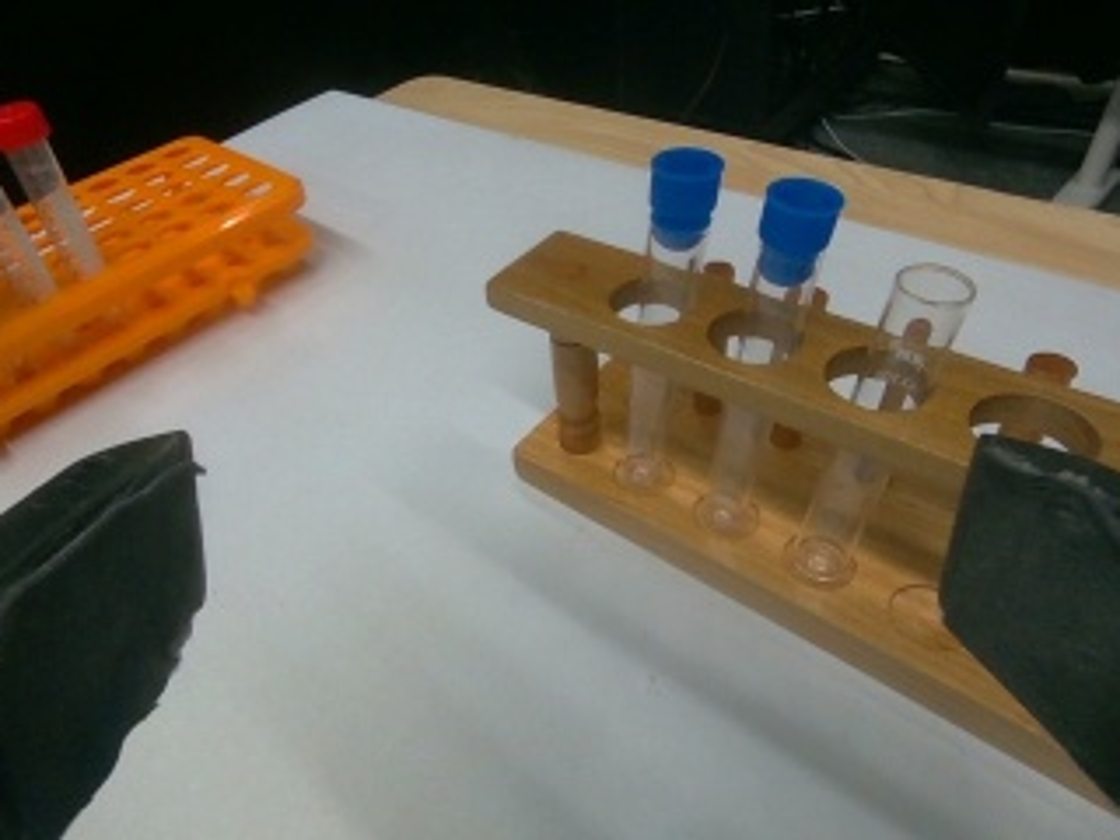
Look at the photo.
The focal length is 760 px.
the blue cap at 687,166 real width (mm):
14
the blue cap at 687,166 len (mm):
22
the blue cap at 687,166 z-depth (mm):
172
